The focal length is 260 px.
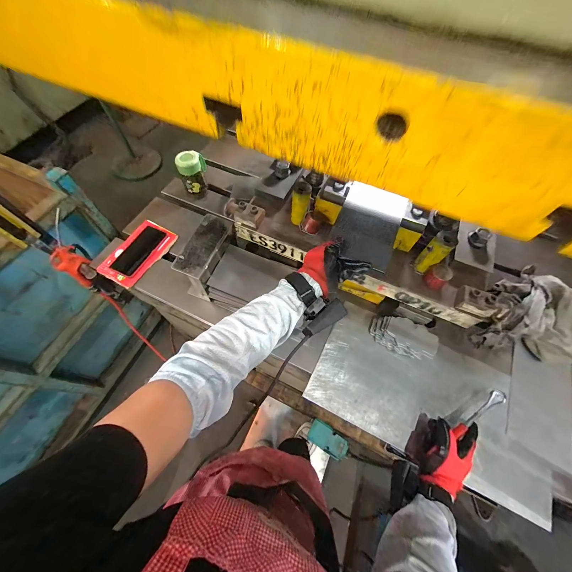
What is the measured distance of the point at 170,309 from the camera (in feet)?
2.359

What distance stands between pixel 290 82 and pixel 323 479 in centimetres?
144.0

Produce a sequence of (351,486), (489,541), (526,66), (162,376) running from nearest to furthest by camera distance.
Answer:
(526,66), (162,376), (351,486), (489,541)

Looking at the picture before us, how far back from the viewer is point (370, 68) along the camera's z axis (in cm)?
16.6

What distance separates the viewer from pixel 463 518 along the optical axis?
133.2 cm

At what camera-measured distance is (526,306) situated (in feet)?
2.068

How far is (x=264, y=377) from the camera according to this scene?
1.231 metres

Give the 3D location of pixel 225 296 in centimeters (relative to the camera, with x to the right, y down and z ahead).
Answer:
(-14.9, 2.7, 62.8)

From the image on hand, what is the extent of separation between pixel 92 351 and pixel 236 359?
1271mm

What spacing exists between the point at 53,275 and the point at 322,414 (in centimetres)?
124.9

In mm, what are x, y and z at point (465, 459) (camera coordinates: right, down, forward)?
(324, 314, 463)

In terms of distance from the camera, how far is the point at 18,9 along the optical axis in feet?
1.201

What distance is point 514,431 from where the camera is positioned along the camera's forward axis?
0.547m

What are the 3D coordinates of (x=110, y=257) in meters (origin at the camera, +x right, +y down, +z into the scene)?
(-0.480, -0.077, 0.698)

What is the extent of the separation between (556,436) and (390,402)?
13.83 inches

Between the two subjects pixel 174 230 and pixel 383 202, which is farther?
pixel 174 230

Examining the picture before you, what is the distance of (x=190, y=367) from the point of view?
30.2 cm

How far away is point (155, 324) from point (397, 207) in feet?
4.959

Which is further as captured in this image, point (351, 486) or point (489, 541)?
point (489, 541)

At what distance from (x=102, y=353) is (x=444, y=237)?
153.1 cm

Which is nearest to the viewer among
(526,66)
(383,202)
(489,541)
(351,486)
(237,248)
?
(526,66)

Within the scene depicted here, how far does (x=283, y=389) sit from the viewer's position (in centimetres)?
127.2
